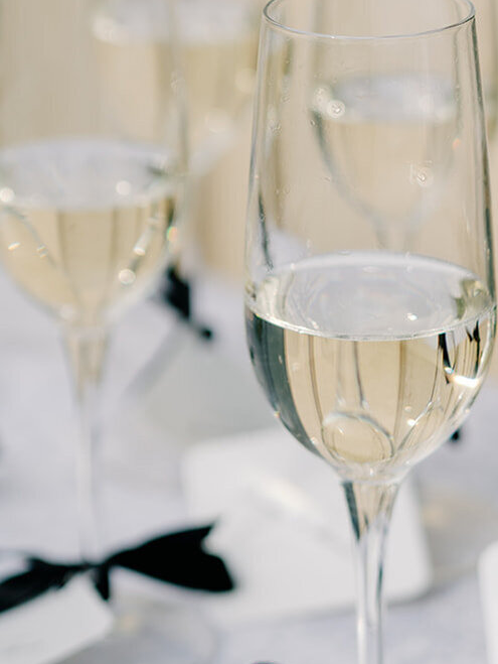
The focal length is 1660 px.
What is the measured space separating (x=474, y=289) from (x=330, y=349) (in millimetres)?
63

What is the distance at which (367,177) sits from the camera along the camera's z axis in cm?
69

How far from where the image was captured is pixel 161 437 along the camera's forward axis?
1.13m

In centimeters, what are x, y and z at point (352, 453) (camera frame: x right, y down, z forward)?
(4, 5, 67)

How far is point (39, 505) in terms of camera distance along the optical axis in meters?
1.06

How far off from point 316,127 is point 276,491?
40cm

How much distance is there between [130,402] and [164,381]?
0.09ft

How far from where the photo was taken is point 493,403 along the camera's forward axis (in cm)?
117

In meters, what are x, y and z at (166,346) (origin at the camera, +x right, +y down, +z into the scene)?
(-0.06, 0.01, 1.25)

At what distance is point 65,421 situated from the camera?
45.8 inches

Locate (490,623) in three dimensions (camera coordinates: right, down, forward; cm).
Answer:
(13, 15, 85)

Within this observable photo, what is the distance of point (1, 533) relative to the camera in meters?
1.03

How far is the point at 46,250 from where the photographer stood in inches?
33.0

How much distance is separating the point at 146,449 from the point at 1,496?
0.34 feet

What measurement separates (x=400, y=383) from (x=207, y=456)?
404 mm

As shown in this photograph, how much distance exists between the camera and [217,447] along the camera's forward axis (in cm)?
104

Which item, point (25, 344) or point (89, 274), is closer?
point (89, 274)

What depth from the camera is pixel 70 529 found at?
103 cm

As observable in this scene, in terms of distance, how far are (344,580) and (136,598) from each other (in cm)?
12

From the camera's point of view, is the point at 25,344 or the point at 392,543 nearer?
the point at 392,543
